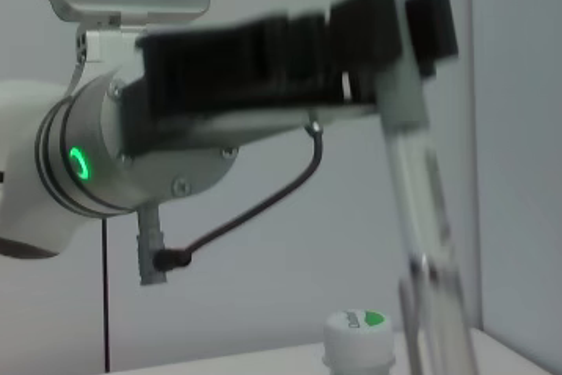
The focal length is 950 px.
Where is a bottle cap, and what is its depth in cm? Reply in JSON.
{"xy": [357, 334], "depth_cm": 42.5}
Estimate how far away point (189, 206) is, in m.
0.883
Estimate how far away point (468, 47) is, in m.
0.956
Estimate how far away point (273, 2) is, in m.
0.906
